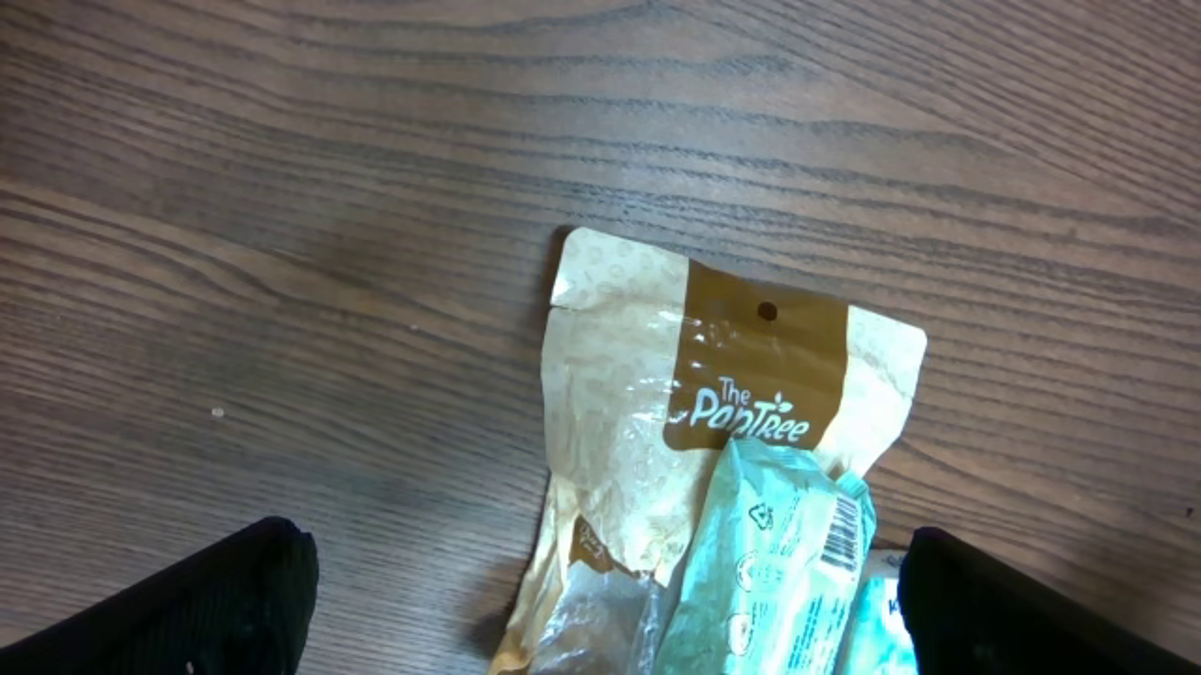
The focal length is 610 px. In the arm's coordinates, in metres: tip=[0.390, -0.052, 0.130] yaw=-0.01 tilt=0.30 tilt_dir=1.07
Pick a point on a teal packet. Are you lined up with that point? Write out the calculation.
Teal packet: pixel (781, 540)
Spot straight below the gripper: (552, 381)
Gap right in the image ≈ 0.074 m
Gap up in the image ≈ -0.051 m
Image right, in the arm's axes = (cos(yaw), sin(yaw)) = (cos(-0.01), sin(-0.01)) = (1.000, -0.010)
Image up, in the arm's axes = (-sin(yaw), cos(yaw)) = (0.010, 1.000)
Move = gap right * image right + gap up * image up = 0.074 * (1.000, -0.010) + (-0.051) * (0.010, 1.000) = (0.073, -0.052) m
Goal = tip + move = (0.390, -0.052) + (0.073, -0.052) = (0.463, -0.104) m
Distance to move = sqrt(0.073^2 + (-0.052)^2) = 0.090 m
Lined up (within 0.02 m)? 0.090 >= 0.02, so no
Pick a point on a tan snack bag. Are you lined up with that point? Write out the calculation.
Tan snack bag: pixel (699, 357)
Spot straight below the gripper: (552, 381)
Gap right in the image ≈ 0.048 m
Gap up in the image ≈ 0.008 m
Image right, in the arm's axes = (cos(yaw), sin(yaw)) = (cos(-0.01), sin(-0.01)) = (1.000, -0.010)
Image up, in the arm's axes = (-sin(yaw), cos(yaw)) = (0.010, 1.000)
Move = gap right * image right + gap up * image up = 0.048 * (1.000, -0.010) + 0.008 * (0.010, 1.000) = (0.048, 0.008) m
Goal = tip + move = (0.390, -0.052) + (0.048, 0.008) = (0.438, -0.044) m
Distance to move = sqrt(0.048^2 + 0.008^2) = 0.049 m
Lined up (within 0.02 m)? 0.049 >= 0.02, so no
